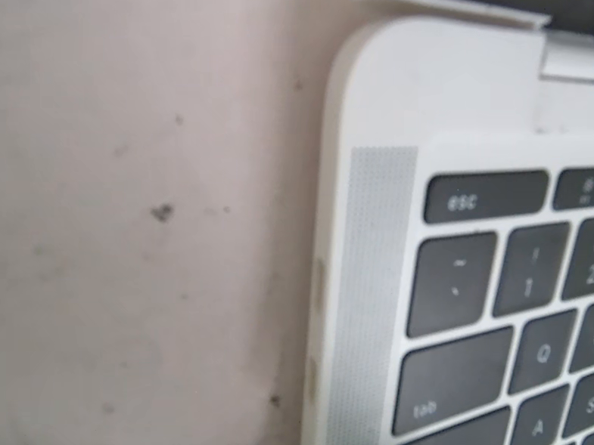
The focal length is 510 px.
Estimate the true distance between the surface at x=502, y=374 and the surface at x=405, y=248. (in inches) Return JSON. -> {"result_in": 1.5}
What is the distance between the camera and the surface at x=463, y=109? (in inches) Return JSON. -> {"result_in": 2.6}
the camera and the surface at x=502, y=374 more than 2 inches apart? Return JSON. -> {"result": true}
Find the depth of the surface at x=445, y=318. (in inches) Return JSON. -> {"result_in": 3.1}
